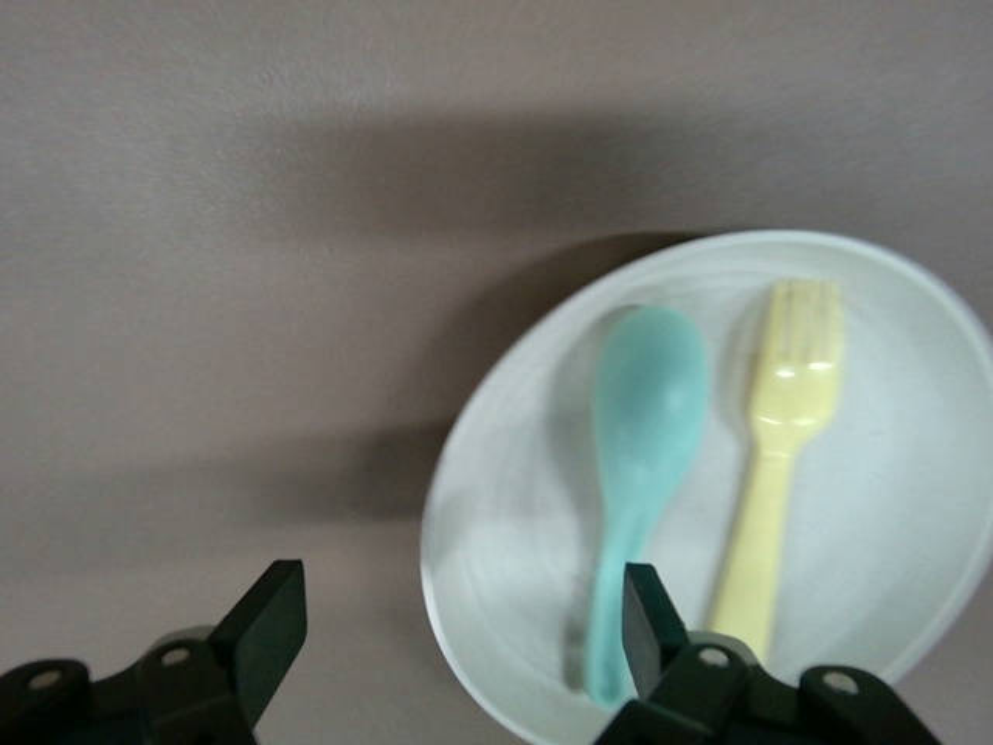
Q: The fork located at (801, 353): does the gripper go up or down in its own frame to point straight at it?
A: Go up.
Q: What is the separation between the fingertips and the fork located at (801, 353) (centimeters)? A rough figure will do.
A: The fork located at (801, 353) is 13 centimeters away.
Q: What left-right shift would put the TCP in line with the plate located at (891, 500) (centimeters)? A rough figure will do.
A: Around 16 centimeters right.
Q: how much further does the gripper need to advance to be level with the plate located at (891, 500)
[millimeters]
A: It's 69 millimeters.
